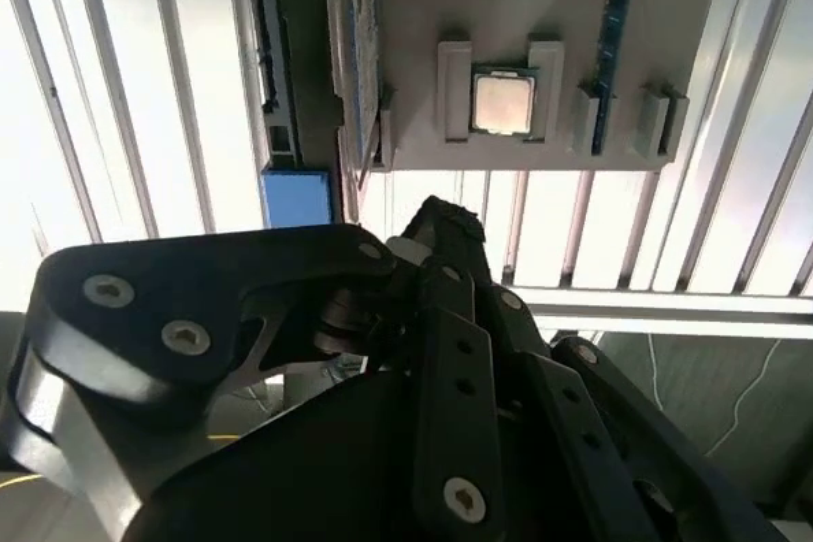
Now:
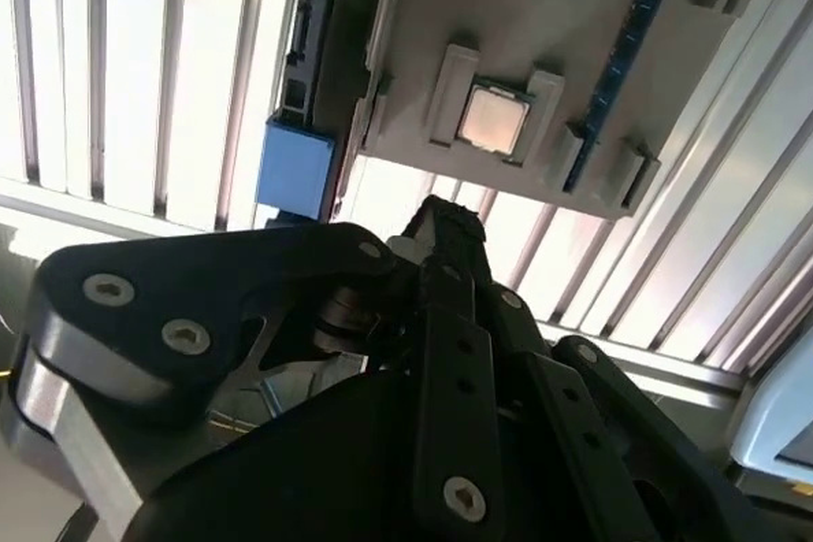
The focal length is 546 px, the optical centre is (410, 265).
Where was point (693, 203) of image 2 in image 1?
[740, 130]
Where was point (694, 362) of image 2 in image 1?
[789, 295]
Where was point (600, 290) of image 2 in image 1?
[663, 244]
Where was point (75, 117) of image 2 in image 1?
[126, 203]
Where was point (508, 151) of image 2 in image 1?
[526, 129]
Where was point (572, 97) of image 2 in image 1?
[578, 59]
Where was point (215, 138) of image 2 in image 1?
[249, 191]
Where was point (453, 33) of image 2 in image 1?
[442, 30]
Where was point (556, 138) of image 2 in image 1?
[573, 104]
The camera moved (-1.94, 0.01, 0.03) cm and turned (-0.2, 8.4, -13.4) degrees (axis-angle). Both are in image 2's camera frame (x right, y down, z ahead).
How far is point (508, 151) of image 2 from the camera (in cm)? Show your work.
Same point in image 1: (526, 129)
Lens distortion: small
With the camera's turn undone = (526, 129) rotated by (0.2, -8.4, 13.4) degrees = (473, 151)
Disparity in x = 473 - 508 = -35 px
Pixels from centre = 473 - 410 = 63 px
Depth = (focal length * move right - pixels from centre * move ahead) / disparity = (546 * (-1.94) - 63 * 0.03) / (-35) = (-1059.24 - 1.89) / (-35) = -1061.13 / (-35) = 30.3 cm
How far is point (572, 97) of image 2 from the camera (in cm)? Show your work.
Same point in image 1: (578, 59)
Lens distortion: small
With the camera's turn undone = (578, 59) rotated by (0.2, -8.4, 13.4) degrees = (536, 99)
Disparity in x = 536 - 572 = -36 px
Pixels from centre = 536 - 410 = 126 px
Depth = (focal length * move right - pixels from centre * move ahead) / disparity = (546 * (-1.94) - 126 * 0.03) / (-36) = (-1059.24 - 3.78) / (-36) = -1063.02 / (-36) = 29.5 cm
